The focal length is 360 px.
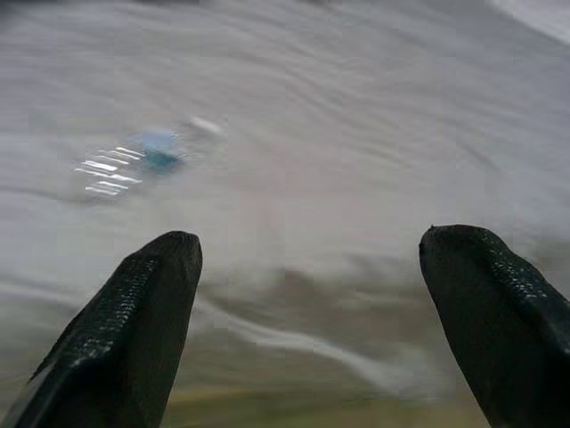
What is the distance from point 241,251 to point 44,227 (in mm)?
227

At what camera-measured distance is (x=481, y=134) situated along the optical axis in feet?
1.757

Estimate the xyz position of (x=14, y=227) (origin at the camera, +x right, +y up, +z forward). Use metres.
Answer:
(-0.310, -0.015, 0.404)

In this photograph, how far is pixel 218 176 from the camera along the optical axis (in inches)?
18.44

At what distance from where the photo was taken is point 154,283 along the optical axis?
2.70 inches

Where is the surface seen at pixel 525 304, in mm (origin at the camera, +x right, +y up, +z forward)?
(41, -16, 62)

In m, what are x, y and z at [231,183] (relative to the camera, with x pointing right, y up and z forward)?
(-0.074, 0.039, 0.461)

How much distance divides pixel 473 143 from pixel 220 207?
14.64 inches

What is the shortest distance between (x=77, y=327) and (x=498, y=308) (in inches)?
2.92

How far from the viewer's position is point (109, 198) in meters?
0.428

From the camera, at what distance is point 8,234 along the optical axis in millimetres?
397

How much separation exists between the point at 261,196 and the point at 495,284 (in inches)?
15.19

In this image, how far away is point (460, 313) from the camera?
0.265 feet

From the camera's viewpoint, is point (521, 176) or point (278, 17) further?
point (278, 17)

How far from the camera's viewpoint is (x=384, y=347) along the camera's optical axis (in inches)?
15.61

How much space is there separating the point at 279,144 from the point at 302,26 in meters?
0.492

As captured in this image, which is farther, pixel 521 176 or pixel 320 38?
pixel 320 38

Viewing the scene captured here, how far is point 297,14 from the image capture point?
2.955ft

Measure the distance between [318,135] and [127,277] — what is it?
0.493 m

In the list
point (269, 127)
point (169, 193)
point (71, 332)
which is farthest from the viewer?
point (269, 127)

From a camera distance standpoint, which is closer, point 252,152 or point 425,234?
point 425,234

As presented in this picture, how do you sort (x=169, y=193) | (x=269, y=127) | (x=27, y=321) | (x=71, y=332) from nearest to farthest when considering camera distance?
(x=71, y=332) → (x=27, y=321) → (x=169, y=193) → (x=269, y=127)

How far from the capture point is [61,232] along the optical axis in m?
0.400
